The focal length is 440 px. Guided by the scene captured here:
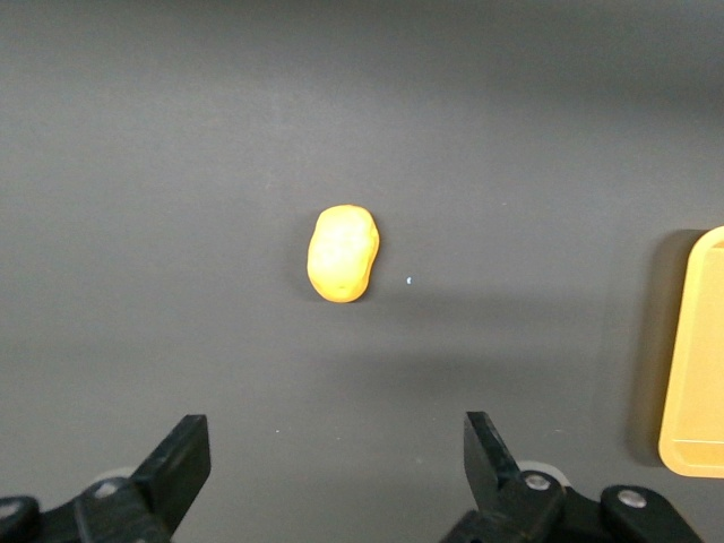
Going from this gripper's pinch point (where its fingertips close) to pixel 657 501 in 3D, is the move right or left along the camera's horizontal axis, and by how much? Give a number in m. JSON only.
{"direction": "right", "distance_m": 0.075}

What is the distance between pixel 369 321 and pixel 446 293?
84 mm

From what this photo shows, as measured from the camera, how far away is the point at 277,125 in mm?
425

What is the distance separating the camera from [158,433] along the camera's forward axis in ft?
1.535

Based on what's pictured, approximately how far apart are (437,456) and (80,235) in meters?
0.436

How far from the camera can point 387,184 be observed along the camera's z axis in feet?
1.423

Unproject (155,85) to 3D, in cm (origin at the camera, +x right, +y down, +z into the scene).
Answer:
(-20.2, -18.4, 41.9)

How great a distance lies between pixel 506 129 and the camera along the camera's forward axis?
42.6cm

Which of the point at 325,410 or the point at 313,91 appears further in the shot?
the point at 325,410

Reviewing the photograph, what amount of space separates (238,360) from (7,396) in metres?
0.250

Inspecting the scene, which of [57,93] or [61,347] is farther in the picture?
[61,347]

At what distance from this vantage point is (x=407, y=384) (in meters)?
0.462

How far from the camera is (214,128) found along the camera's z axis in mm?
425

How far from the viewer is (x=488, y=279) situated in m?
0.447

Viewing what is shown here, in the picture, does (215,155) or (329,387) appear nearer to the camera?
(215,155)

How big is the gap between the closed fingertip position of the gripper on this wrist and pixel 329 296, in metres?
0.250

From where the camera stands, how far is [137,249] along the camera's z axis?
44.1 centimetres

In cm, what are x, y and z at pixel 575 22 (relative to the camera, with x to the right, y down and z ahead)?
(20.0, -24.2, 41.3)

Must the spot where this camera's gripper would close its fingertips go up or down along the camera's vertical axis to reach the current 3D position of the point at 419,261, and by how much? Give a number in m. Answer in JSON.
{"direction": "up", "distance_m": 0.077}

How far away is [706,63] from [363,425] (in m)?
0.494

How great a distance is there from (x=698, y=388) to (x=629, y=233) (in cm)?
18.4

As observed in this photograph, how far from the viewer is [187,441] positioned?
13.2 cm

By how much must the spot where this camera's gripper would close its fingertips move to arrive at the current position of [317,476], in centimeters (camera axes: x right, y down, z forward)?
(-4.2, 15.6, 31.2)

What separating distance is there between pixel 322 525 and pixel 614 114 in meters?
0.526

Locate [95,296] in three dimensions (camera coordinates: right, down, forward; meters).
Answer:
(-0.277, 0.021, 0.447)
